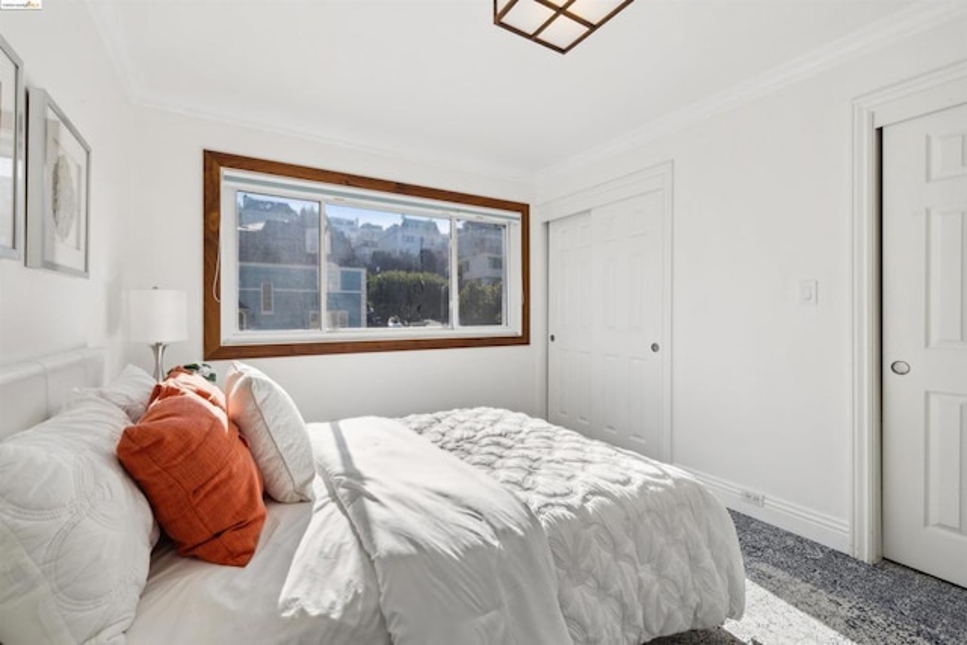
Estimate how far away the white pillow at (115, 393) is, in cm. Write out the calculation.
Edges: (62, 411), (155, 381)
Real span: about 31.0 cm
Span in pixels = sqrt((155 - 62)^2 + (411 - 381)^2) = 98 px
Focal length: about 460 px
Distance = focal length * real span / span in pixels = 460 * 31.0 / 98 = 145.5 cm
